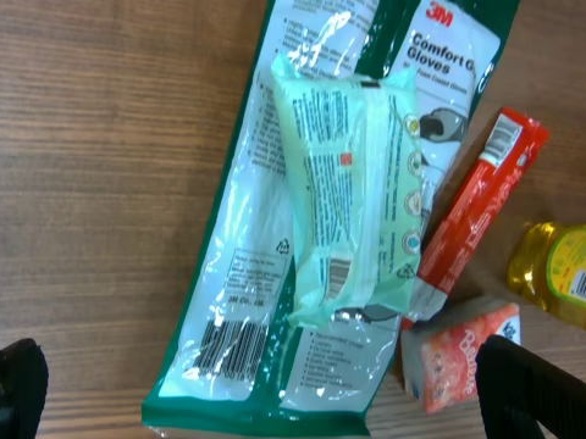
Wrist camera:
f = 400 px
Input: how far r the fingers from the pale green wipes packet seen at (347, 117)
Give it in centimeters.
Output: ~12.1 cm
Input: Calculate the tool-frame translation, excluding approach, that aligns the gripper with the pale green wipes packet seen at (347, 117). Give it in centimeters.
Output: 3.5 cm right, then 3.5 cm up
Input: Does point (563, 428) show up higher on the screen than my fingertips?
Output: no
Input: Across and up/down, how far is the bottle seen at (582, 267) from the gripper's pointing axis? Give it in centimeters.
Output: 18.6 cm right, then 5.6 cm down
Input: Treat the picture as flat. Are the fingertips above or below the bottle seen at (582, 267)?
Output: below
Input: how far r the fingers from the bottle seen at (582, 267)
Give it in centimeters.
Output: ~23.2 cm
